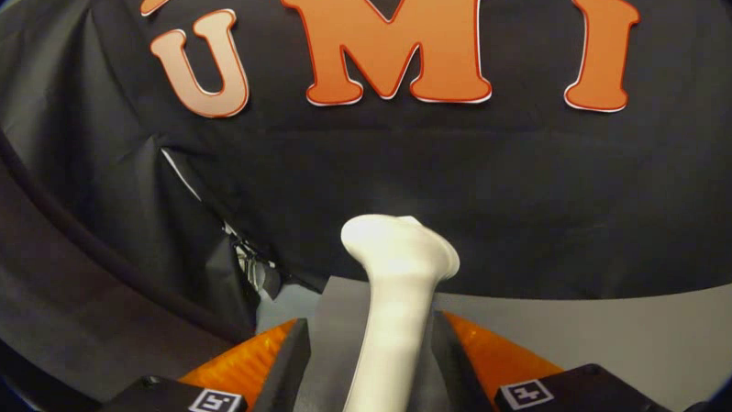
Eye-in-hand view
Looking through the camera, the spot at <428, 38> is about 0.36 metres away.
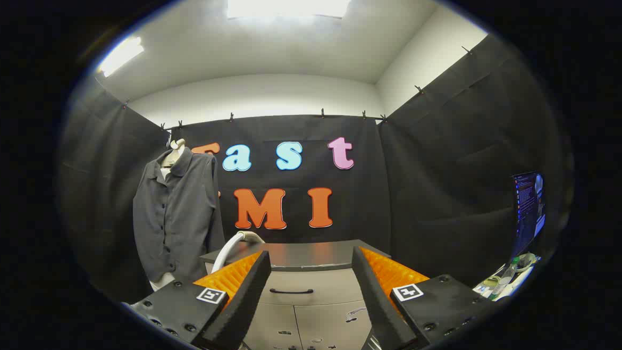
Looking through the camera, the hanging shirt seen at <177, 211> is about 0.49 metres away.
